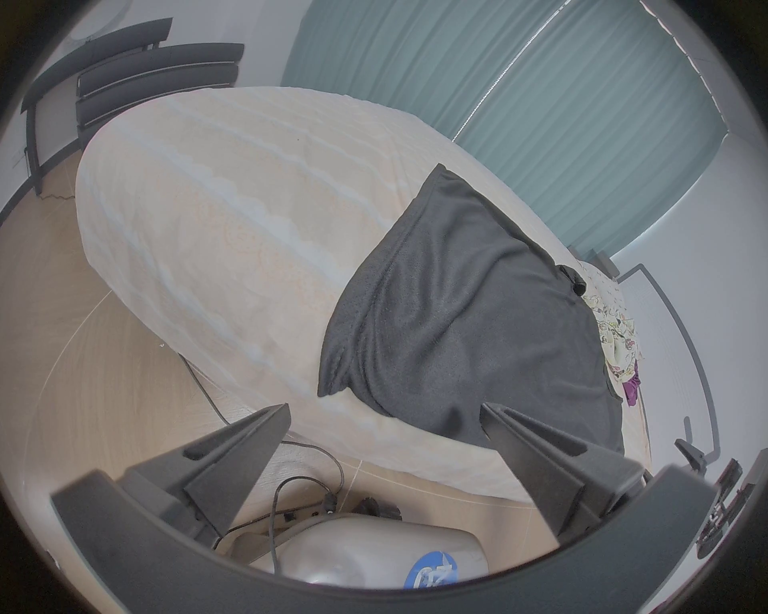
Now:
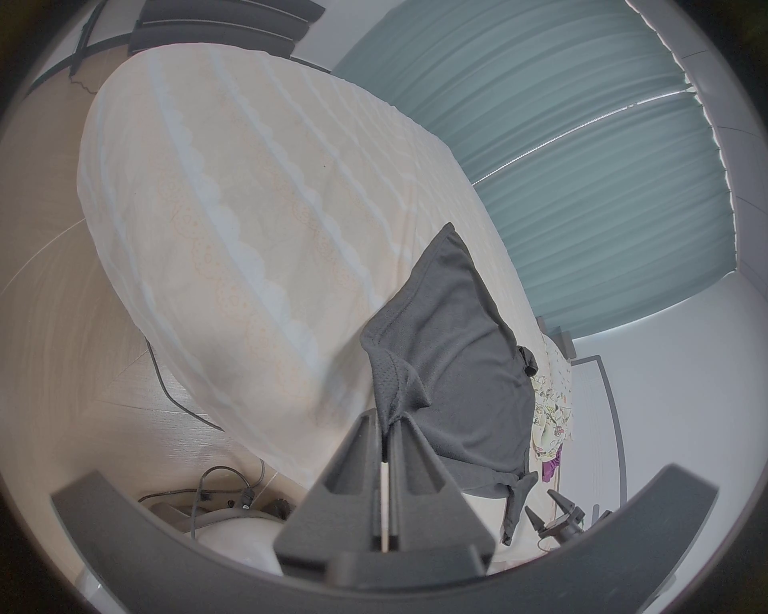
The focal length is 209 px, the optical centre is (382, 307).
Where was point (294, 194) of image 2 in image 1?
[277, 159]
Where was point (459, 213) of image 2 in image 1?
[446, 159]
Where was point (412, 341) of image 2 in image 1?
[438, 250]
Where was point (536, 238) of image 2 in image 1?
[535, 168]
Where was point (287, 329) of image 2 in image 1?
[300, 250]
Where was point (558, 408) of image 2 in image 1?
[620, 321]
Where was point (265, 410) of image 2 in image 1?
[296, 340]
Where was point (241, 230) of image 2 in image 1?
[237, 188]
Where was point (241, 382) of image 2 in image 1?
[264, 314]
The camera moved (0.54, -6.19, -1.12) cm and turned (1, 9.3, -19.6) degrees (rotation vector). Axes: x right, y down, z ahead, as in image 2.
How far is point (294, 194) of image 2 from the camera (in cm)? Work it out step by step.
In image 1: (277, 159)
Lens distortion: too large to triangulate
Estimated depth ≈ 14.4 cm
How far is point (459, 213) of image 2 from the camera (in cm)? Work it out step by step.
In image 1: (446, 159)
Lens distortion: too large to triangulate
Estimated depth ≈ 51.5 cm
